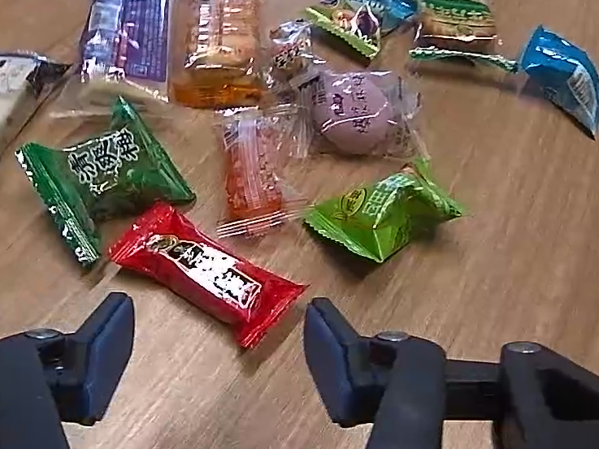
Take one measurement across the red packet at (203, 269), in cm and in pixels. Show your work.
Actual size: about 7.0 cm
Edges: (133, 223), (278, 319)
Size in the image = sqrt((278 - 133)^2 + (319 - 223)^2) = 174 px
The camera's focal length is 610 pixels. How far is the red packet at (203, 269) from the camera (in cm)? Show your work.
Depth = focal length * actual size / size in the image = 610 * 7.0 / 174 = 24.5 cm
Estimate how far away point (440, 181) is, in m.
0.280
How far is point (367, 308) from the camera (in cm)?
23.7
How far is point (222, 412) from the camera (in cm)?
20.8
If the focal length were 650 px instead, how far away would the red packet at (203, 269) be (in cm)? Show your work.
Depth = focal length * actual size / size in the image = 650 * 7.0 / 174 = 26.1 cm
